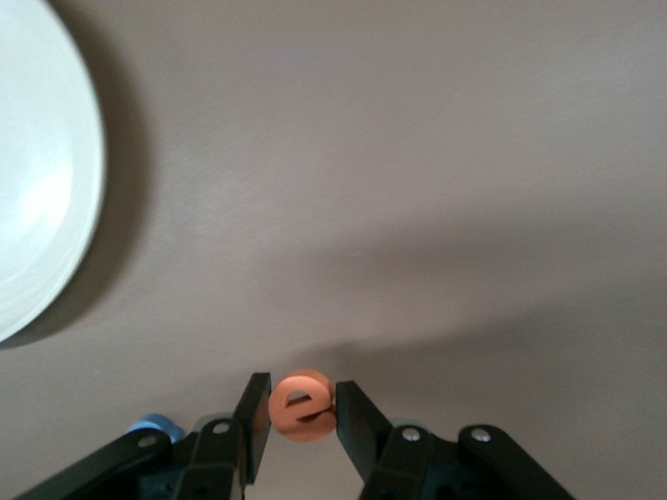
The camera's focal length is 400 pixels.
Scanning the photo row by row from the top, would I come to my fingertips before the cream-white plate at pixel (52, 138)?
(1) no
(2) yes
1
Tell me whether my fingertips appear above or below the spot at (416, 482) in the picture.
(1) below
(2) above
2
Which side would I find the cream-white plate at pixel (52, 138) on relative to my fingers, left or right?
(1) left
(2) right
1
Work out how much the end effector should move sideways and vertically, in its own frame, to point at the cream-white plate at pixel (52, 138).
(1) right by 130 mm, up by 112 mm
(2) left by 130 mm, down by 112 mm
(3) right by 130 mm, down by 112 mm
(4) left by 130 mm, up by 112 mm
4
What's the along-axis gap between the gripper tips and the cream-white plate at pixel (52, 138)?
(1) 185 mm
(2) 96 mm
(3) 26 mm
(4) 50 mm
4
